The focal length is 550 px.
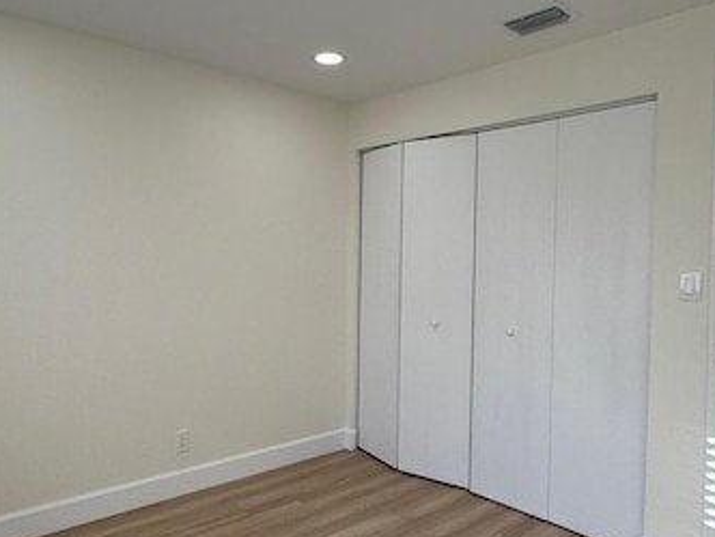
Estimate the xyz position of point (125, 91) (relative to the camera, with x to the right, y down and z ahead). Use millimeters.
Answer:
(-1233, -934, 2867)

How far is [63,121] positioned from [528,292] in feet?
8.40

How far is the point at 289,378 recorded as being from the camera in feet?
12.1

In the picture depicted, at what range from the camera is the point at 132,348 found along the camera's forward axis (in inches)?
115

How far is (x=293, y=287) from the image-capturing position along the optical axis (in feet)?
12.1

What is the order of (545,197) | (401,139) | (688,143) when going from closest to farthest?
(688,143), (545,197), (401,139)

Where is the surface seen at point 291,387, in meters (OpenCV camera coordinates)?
(-0.46, 0.80, 3.70)

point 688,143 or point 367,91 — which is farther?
point 367,91

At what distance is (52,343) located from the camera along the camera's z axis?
2.65 m

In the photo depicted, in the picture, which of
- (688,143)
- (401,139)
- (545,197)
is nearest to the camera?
(688,143)

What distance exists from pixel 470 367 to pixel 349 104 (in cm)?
204

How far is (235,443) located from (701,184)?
2.82 metres

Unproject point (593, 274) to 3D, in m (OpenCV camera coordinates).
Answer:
(1.16, 0.03, 2.82)

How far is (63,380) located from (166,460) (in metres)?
0.77

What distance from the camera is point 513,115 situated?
3089 mm

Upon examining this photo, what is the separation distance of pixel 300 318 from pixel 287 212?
72cm

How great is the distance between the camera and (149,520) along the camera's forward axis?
283 centimetres

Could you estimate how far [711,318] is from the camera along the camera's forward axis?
7.82 ft

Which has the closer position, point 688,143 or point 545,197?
point 688,143

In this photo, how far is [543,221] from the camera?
9.87ft

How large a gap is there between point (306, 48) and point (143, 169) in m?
1.09

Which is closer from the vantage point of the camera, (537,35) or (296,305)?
(537,35)

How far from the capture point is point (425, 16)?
2506mm
